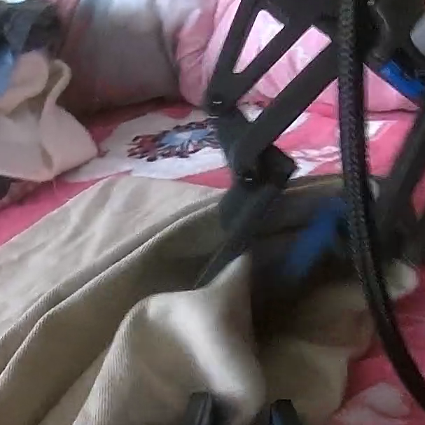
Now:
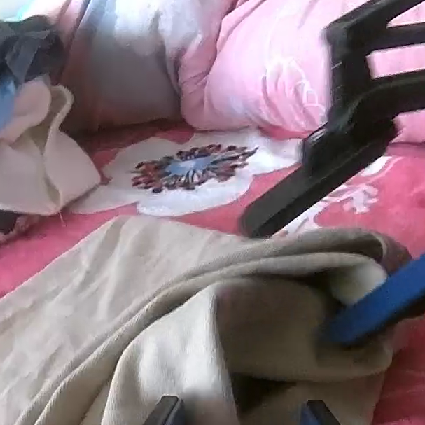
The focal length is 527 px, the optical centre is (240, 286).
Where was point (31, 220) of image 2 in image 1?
[25, 188]
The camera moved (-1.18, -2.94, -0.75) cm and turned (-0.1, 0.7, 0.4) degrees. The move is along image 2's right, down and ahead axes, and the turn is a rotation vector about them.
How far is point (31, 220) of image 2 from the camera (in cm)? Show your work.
Match in image 1: (25, 188)
Lens distortion: too large to triangulate
Depth ~ 46.9 cm
